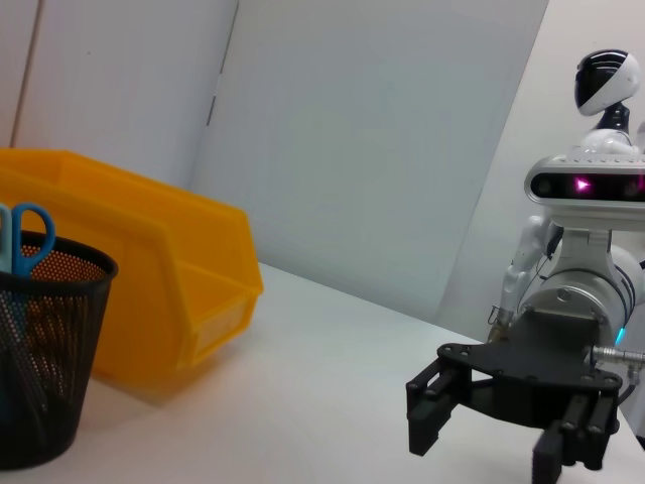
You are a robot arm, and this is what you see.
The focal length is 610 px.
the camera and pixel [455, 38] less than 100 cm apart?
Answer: yep
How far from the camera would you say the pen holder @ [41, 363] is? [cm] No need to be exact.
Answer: 31 cm
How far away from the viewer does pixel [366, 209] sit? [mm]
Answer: 854 mm
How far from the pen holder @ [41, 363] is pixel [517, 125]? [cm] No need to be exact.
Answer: 249 cm
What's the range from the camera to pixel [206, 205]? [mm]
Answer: 525 mm
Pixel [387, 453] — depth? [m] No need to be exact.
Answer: 0.45 m
